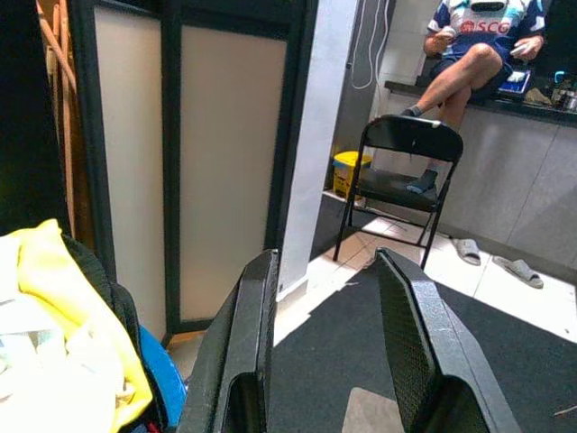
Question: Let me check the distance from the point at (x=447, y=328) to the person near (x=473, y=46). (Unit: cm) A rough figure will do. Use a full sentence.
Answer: The distance separating the point at (x=447, y=328) and the person near (x=473, y=46) is roughly 174 cm.

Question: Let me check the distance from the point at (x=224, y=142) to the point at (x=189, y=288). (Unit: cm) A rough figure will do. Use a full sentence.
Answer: The distance separating the point at (x=224, y=142) and the point at (x=189, y=288) is roughly 43 cm.

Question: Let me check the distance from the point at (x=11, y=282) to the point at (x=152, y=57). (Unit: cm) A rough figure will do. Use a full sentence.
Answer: The distance separating the point at (x=11, y=282) and the point at (x=152, y=57) is roughly 66 cm.

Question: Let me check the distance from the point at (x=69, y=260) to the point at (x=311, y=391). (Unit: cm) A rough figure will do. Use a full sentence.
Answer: The distance separating the point at (x=69, y=260) and the point at (x=311, y=391) is roughly 93 cm.

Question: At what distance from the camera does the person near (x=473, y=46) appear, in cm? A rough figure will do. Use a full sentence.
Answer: From the viewpoint of this photo, the person near (x=473, y=46) is 149 cm away.

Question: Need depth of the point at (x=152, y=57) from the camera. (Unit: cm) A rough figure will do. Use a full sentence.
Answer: The distance from the camera to the point at (x=152, y=57) is 77 cm.

